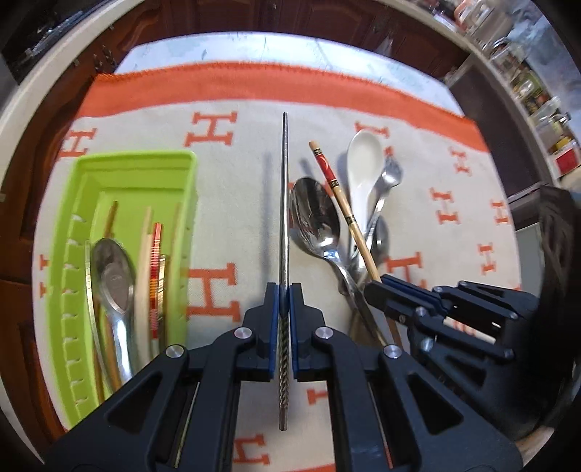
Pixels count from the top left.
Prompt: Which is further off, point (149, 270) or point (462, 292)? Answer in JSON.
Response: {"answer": "point (149, 270)"}

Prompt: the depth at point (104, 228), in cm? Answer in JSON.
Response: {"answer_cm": 14.9}

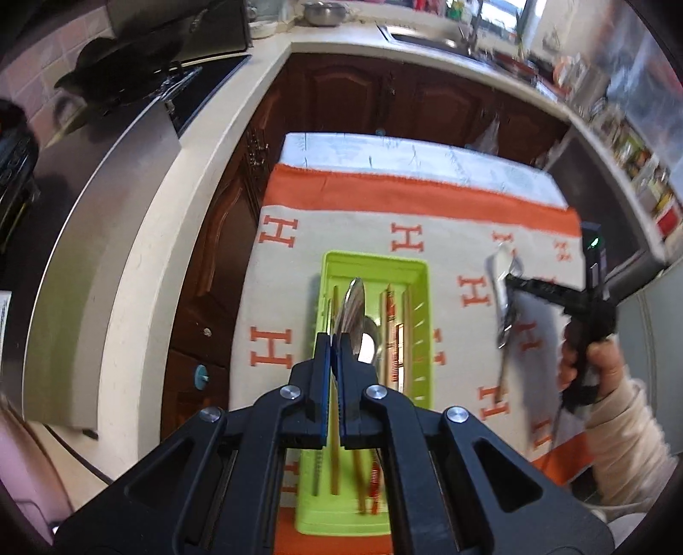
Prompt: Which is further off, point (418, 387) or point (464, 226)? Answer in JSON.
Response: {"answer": "point (464, 226)"}

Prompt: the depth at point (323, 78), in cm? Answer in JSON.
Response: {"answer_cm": 68.2}

